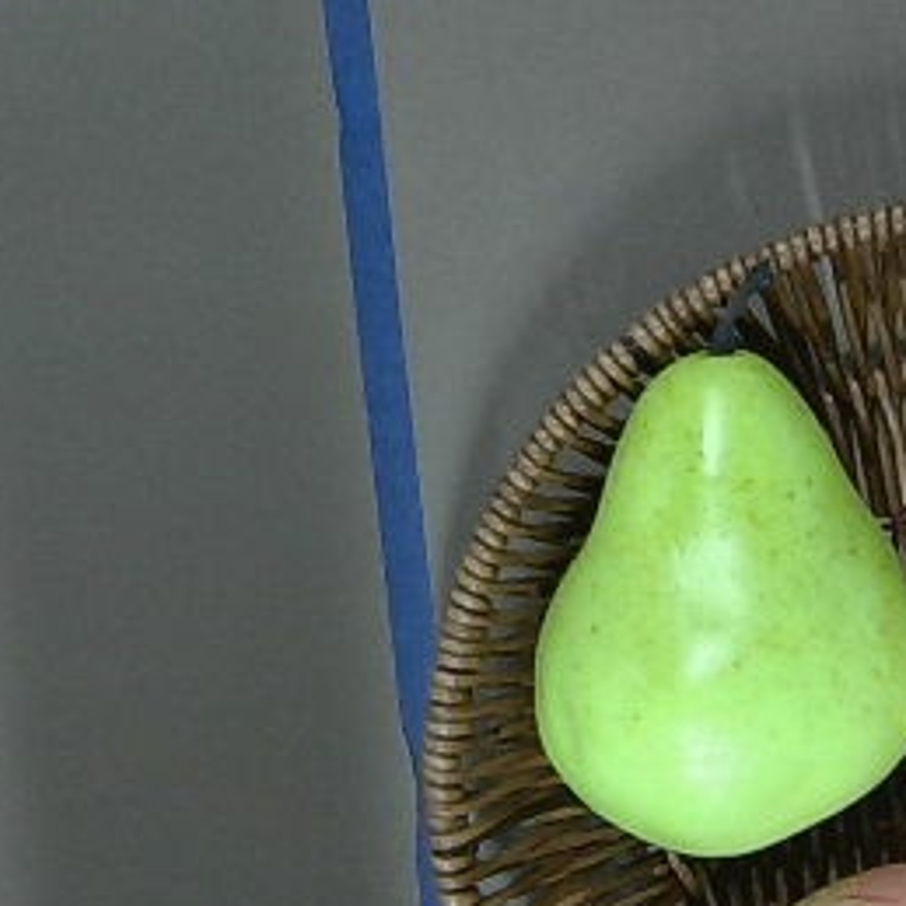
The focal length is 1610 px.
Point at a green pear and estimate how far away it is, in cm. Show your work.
Position in the image: (732, 652)
Edge pixels: (612, 466), (818, 820)
Size in pixels = sqrt((818 - 612)^2 + (820 - 466)^2) = 410 px
Actual size ≈ 7.3 cm
Distance = focal length * actual size / size in pixels = 1610 * 7.3 / 410 = 28.7 cm
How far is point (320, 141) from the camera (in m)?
0.360
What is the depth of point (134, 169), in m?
0.363
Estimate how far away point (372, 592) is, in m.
0.364
